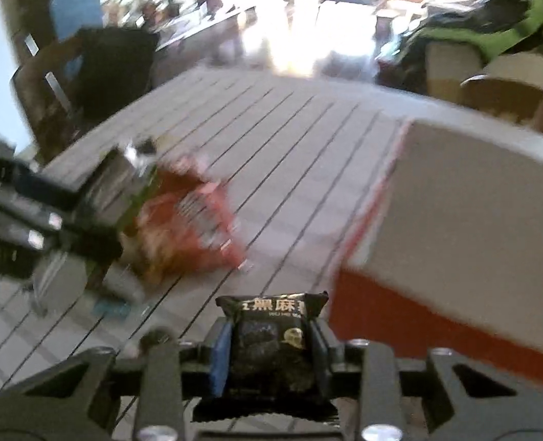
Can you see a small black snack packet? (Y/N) Y.
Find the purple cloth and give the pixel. Not found.
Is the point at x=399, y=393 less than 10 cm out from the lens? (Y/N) Y.
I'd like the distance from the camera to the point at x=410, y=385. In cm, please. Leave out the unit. 8.2
